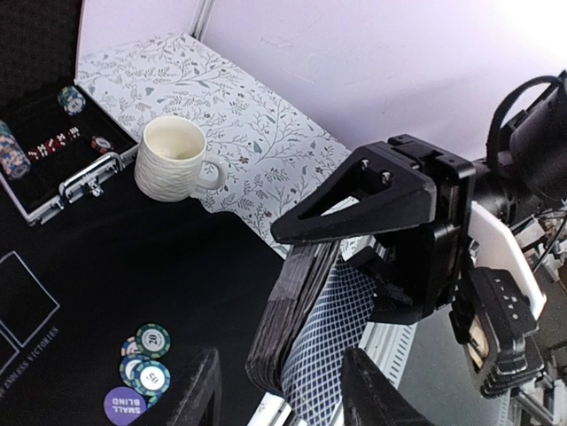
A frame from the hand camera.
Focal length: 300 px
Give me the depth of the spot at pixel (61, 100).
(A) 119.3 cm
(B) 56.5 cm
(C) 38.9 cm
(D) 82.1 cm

C

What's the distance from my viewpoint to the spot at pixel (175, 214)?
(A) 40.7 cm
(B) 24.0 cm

A

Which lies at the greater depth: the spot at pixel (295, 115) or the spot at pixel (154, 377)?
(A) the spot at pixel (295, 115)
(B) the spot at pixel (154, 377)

A

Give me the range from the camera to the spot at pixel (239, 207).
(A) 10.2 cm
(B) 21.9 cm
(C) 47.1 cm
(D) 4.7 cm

C

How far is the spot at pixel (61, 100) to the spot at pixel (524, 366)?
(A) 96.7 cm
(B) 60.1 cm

B

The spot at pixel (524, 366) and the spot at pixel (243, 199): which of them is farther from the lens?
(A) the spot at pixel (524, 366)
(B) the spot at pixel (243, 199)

B

